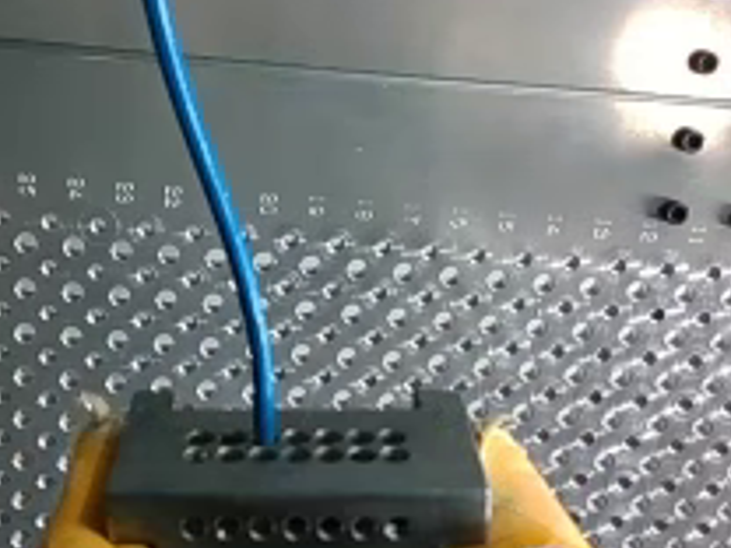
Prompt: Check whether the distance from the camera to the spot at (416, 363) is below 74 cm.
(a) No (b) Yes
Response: (b)

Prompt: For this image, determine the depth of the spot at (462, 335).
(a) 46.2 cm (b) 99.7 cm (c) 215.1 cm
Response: (a)

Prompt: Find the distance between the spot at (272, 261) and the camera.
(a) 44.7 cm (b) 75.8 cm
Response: (a)

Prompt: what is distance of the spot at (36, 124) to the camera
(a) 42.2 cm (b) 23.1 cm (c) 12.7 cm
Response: (a)

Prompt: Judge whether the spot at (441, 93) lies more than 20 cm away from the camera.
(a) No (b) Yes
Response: (b)

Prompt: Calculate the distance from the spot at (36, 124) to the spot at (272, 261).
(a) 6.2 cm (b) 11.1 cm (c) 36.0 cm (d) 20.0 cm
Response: (b)

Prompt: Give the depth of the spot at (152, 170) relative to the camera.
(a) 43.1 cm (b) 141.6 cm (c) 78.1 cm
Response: (a)

